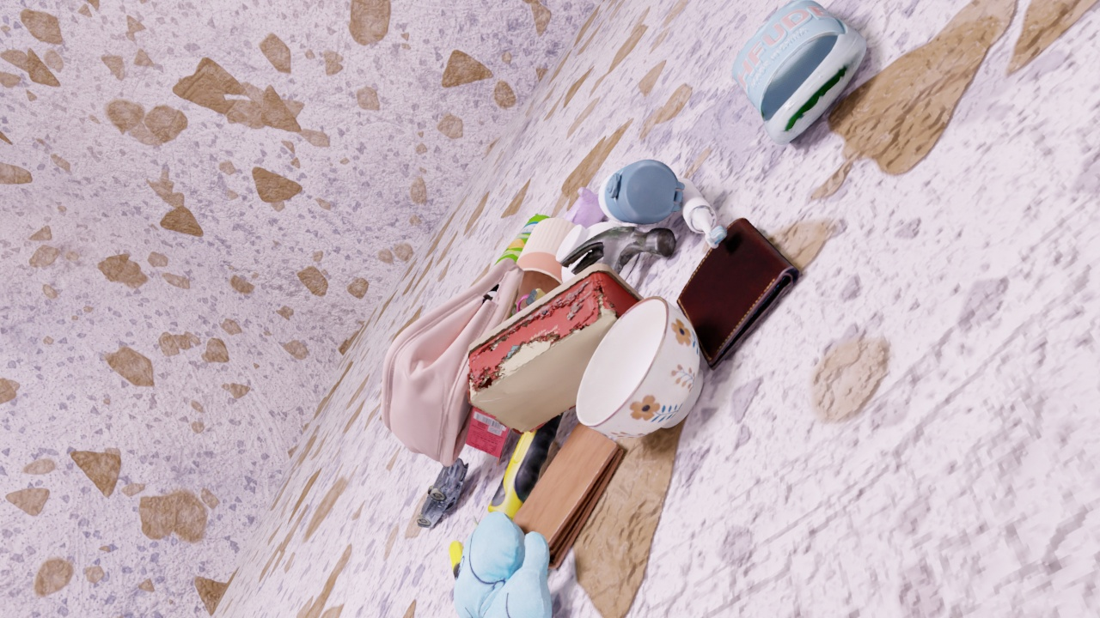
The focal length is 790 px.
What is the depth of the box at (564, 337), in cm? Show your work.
Edges: (474, 407), (640, 297)
Actual size parallel to the image plane ≈ 18.0 cm
Size in pixels = √((640 − 474)² + (407 − 297)²) = 199 px
Depth = focal length × actual size ÷ size in pixels = 790 × 18.0 ÷ 199 = 71.5 cm
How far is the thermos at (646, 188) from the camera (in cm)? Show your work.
Edges: (599, 194), (683, 194)
Actual size parallel to the image plane ≈ 8.8 cm
Size in pixels = 683 − 599 = 84 px
Depth = focal length × actual size ÷ size in pixels = 790 × 8.8 ÷ 84 = 82.8 cm
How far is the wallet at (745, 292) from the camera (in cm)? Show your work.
Edges: (791, 262), (702, 354)
Actual size parallel to the image plane ≈ 10.1 cm
Size in pixels = √((791 − 702)² + (354 − 262)²) = 128 px
Depth = focal length × actual size ÷ size in pixels = 790 × 10.1 ÷ 128 = 62.3 cm
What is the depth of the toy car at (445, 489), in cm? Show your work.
Edges: (464, 462), (421, 527)
Actual size parallel to the image plane ≈ 9.5 cm
Size in pixels = √((464 − 421)² + (527 − 462)²) = 78 px
Depth = focal length × actual size ÷ size in pixels = 790 × 9.5 ÷ 78 = 96.2 cm
